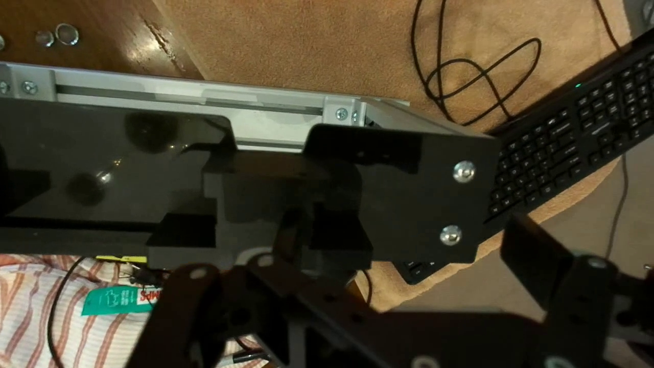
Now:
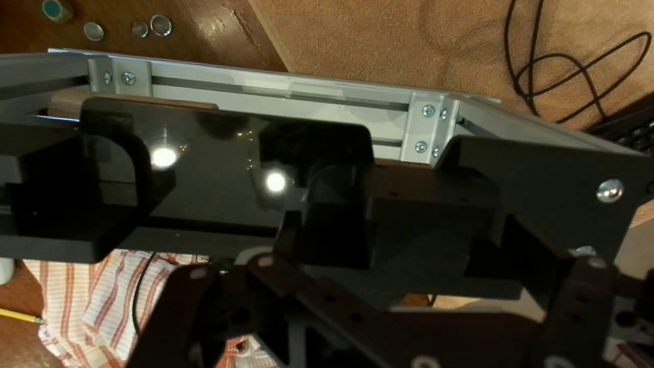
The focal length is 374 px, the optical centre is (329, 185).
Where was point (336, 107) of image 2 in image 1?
[252, 112]
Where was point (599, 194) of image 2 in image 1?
[455, 175]
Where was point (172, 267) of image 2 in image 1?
[94, 284]
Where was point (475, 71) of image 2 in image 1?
[387, 76]
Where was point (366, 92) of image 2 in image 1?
[280, 98]
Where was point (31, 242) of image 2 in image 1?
out of view
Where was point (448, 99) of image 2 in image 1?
[358, 102]
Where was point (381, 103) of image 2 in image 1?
[296, 108]
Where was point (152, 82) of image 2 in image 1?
[56, 91]
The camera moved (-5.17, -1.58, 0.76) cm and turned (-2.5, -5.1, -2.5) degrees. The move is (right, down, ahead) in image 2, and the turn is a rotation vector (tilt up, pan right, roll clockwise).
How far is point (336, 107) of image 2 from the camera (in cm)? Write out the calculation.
In image 1: (252, 112)
Lens distortion: small
Without the rotation = (252, 112) rotated by (2.5, 5.1, 2.5) degrees = (289, 93)
Disparity in x = 289 − 336 = -47 px
Pixels from centre = 289 − 329 = -40 px
Depth = (focal length × move right − pixels from centre × move ahead) ÷ disparity = (374 × (-5.17) − (-40) × 0.76) ÷ (-47) = (-1933.58 − (-30.4)) ÷ (-47) = -1903.18 ÷ (-47) = 40.5 cm
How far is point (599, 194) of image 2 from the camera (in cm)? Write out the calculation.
In image 1: (455, 175)
Lens distortion: small
Without the rotation = (455, 175) rotated by (2.5, 5.1, 2.5) degrees = (494, 164)
Disparity in x = 494 − 599 = -105 px
Pixels from centre = 494 − 329 = 165 px
Depth = (focal length × move right − pixels from centre × move ahead) ÷ disparity = (374 × (-5.17) − 165 × 0.76) ÷ (-105) = (-1933.58 − 125.4) ÷ (-105) = -2058.98 ÷ (-105) = 19.6 cm
